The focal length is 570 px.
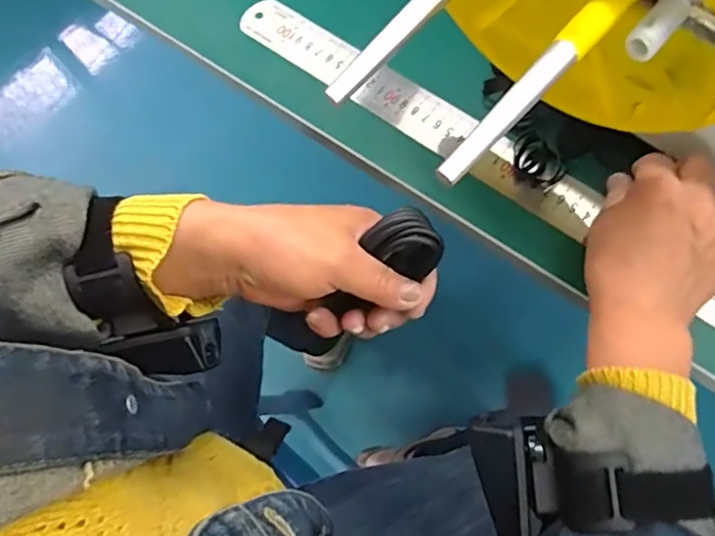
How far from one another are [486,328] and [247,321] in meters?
0.544

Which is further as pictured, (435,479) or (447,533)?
(435,479)

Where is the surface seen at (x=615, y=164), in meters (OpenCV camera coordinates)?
(0.164, -0.066, 0.346)

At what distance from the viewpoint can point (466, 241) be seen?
106.5 centimetres

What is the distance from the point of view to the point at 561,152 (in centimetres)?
36.6

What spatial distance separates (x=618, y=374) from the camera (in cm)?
27.1

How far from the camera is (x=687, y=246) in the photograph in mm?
281

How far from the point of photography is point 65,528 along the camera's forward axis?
0.698ft

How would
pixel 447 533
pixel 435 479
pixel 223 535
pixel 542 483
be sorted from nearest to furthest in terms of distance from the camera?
pixel 223 535 < pixel 542 483 < pixel 447 533 < pixel 435 479

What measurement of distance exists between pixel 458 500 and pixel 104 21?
6.092 feet

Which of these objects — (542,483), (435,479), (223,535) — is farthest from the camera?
(435,479)

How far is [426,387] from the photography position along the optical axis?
3.458 ft

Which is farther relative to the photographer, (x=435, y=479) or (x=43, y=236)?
(x=435, y=479)

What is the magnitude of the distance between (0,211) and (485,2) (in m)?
0.257

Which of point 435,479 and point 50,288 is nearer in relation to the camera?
point 50,288

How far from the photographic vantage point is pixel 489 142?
197 mm

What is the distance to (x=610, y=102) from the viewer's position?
0.904ft

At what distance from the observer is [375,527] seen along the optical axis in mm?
482

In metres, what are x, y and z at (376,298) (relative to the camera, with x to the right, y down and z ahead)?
(0.011, 0.015, 0.293)

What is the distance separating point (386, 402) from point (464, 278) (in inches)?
10.75

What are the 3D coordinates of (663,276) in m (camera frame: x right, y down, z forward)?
(0.159, 0.005, 0.282)

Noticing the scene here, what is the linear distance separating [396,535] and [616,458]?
0.272 meters

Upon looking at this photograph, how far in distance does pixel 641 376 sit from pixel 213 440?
0.842 feet
